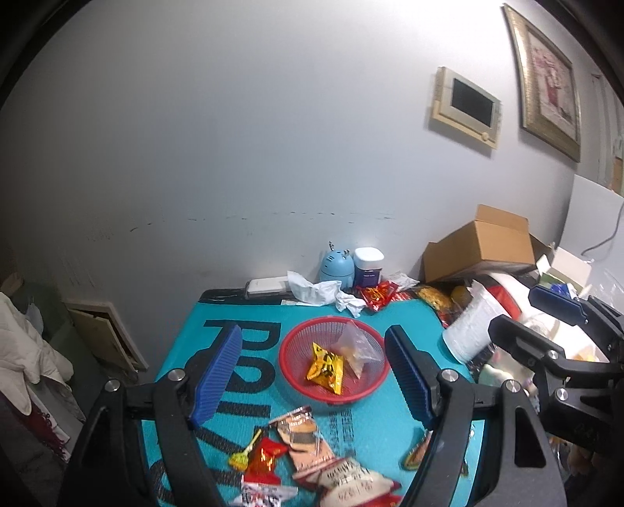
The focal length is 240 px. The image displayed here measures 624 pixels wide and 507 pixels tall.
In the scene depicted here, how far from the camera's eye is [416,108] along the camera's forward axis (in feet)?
1.45

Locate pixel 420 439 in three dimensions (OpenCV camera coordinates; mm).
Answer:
(164, 262, 257)

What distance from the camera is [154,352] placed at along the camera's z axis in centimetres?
77.5

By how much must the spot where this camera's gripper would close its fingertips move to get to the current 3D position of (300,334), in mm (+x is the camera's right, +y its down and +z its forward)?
(-18, 91, 279)

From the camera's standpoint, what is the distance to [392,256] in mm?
626

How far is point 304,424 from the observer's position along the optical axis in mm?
282

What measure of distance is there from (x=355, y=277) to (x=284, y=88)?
475mm

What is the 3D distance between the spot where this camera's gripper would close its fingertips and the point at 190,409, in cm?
8.2

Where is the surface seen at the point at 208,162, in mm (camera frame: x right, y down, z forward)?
(-235, -234, 482)

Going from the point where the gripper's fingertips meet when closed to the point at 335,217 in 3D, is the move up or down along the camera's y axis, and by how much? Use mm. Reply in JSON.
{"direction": "up", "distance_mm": 147}

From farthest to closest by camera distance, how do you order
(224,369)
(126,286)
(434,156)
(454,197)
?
(126,286) → (454,197) → (434,156) → (224,369)

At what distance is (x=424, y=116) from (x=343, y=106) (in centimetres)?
20.4

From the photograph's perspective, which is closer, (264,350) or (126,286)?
(264,350)

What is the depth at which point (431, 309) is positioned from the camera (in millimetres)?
513

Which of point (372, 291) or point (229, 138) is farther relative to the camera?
point (372, 291)

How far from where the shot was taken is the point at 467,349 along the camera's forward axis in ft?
1.15

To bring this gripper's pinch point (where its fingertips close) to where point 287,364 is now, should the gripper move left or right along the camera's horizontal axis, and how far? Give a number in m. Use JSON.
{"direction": "left", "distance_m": 0.035}

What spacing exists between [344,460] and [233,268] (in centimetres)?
52.1

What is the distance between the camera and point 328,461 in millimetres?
229

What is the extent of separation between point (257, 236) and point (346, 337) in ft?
1.07

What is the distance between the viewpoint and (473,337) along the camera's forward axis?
0.34m

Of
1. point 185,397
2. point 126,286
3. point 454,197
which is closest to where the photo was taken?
point 185,397

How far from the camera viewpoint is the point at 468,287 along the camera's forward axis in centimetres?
43.8

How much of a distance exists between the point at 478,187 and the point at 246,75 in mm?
670

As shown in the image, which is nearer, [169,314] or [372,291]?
[372,291]

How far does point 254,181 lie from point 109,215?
0.46 m

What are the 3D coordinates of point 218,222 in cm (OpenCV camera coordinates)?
(-22.6, -10.1, 55.2)
